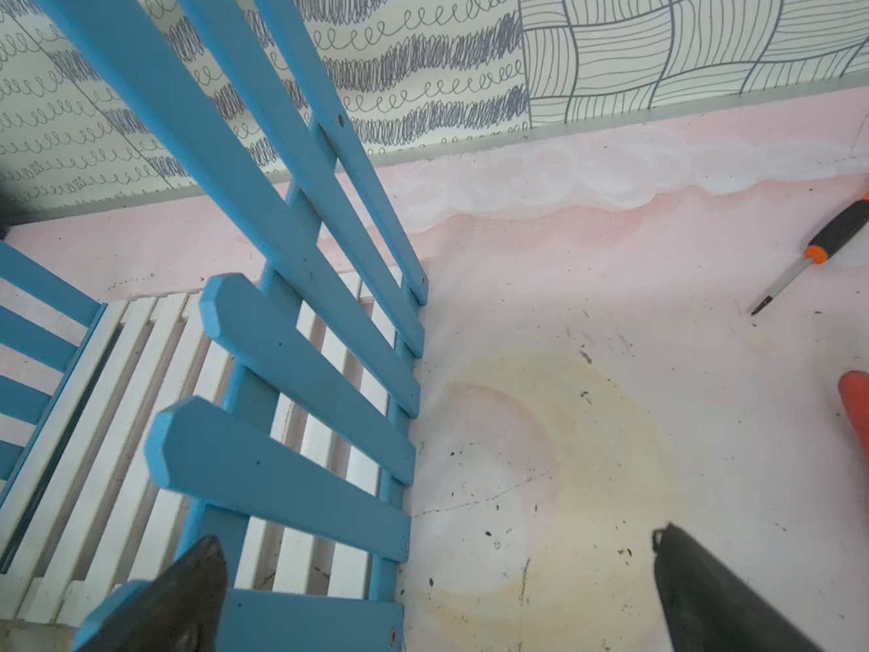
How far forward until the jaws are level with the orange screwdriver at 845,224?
7.1in.
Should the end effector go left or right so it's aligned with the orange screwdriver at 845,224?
Right.
